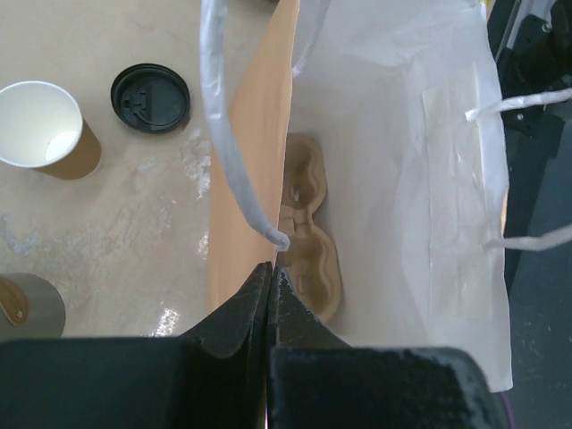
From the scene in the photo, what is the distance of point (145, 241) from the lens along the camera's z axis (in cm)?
41.0

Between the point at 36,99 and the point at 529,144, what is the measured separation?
62.7 cm

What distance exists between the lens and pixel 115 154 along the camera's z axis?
423 mm

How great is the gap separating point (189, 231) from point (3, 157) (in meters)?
0.190

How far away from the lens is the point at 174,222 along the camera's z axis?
41.9 cm

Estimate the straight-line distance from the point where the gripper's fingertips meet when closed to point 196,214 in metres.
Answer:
0.298

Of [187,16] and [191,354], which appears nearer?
[191,354]

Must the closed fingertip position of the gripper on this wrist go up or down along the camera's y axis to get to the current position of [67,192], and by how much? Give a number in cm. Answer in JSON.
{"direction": "up", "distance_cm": 5.4}

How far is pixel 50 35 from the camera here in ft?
1.432

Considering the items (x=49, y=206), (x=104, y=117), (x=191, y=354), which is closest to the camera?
(x=191, y=354)

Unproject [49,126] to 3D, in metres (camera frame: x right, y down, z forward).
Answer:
(-0.272, -0.102, 0.387)

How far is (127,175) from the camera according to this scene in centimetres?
42.0

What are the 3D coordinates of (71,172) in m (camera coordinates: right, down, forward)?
(-0.241, -0.048, 0.376)

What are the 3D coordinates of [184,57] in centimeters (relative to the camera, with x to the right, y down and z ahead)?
(-14.2, -21.2, 45.8)

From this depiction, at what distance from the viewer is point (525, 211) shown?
48.6cm

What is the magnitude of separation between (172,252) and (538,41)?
23.17 inches

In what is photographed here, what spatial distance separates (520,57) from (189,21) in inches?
19.17

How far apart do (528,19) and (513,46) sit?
0.186 ft

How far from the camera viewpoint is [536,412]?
1.435 feet

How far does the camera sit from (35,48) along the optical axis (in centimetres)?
43.1

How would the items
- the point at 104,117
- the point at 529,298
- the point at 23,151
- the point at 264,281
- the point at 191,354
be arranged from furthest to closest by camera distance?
the point at 529,298, the point at 104,117, the point at 23,151, the point at 264,281, the point at 191,354

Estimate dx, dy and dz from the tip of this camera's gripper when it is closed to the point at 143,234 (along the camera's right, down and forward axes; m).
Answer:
(-0.167, -0.004, 0.263)

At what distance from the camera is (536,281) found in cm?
47.0

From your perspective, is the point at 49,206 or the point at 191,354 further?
the point at 49,206

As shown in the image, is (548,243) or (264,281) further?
(548,243)

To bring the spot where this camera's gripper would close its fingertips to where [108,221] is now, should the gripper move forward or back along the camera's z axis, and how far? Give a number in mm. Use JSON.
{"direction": "forward", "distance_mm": 260}

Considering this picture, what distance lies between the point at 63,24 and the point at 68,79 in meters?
0.077
